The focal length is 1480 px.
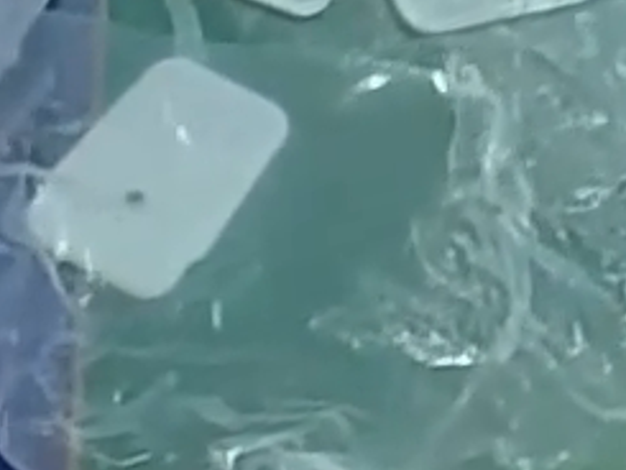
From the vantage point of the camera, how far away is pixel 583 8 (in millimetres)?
406

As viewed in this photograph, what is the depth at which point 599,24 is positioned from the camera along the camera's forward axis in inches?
15.96

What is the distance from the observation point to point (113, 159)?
374 mm

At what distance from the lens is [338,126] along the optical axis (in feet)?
1.28

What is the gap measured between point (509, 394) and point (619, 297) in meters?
0.07

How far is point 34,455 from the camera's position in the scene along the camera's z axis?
0.33 metres

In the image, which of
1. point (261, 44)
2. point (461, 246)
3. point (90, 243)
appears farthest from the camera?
point (261, 44)

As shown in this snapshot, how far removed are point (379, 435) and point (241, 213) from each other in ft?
0.30

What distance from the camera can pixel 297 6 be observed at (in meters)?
0.41

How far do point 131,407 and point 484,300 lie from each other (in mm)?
79

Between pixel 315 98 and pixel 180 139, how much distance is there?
0.138 ft

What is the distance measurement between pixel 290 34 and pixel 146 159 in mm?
62

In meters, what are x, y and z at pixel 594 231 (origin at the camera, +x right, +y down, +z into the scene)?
(0.067, -0.001, 0.356)

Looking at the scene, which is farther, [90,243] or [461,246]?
[90,243]

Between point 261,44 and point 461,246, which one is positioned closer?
point 461,246

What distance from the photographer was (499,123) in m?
0.30

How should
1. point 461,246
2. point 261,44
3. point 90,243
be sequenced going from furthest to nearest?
point 261,44 → point 90,243 → point 461,246

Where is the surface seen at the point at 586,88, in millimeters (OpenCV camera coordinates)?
(71, -38, 390)

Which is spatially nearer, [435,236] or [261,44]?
[435,236]

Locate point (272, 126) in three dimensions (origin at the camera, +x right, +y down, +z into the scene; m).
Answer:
(-0.011, -0.028, 0.383)

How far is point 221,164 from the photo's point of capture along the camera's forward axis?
0.38 m

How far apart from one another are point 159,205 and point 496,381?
0.378ft

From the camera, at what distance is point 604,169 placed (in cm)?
37.3
